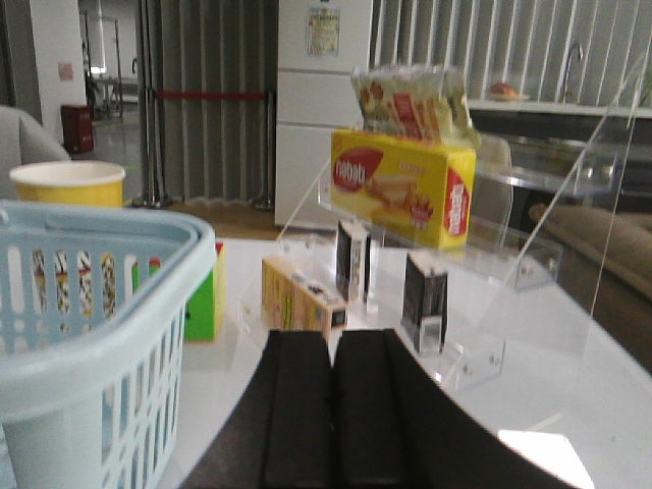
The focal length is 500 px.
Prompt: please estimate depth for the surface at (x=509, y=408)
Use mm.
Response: 495 millimetres

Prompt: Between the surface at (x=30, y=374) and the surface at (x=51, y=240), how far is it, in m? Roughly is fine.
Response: 0.23 metres

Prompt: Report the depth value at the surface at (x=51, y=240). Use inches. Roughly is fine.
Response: 16 inches

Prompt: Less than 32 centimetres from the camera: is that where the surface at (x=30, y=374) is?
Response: yes

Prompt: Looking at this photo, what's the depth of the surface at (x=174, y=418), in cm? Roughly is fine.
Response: 39 centimetres

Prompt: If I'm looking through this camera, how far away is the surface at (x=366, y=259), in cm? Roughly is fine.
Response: 52 centimetres

